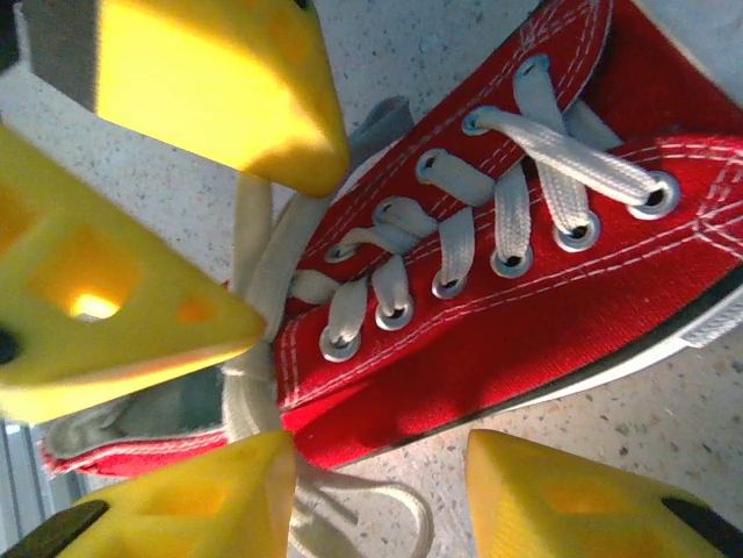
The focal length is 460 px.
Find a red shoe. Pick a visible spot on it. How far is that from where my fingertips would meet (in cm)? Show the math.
Where the fingertips would meet: at (379, 452), depth ≈ 9.3 cm
Red shoe: at (542, 293), depth ≈ 10.7 cm
Ahead = object depth - fingertip depth = 10.7 - 9.3 = 1.4 cm
Right of the fingertips ≈ 3.9 cm
Down from the fingertips ≈ -3.2 cm
Distance = √(ahead² + right² + down²) = √(1.4² + 3.9² + (-3.2)²) = 5.2 cm
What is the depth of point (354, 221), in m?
0.120
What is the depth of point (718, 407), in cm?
11.4
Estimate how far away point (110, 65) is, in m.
0.095
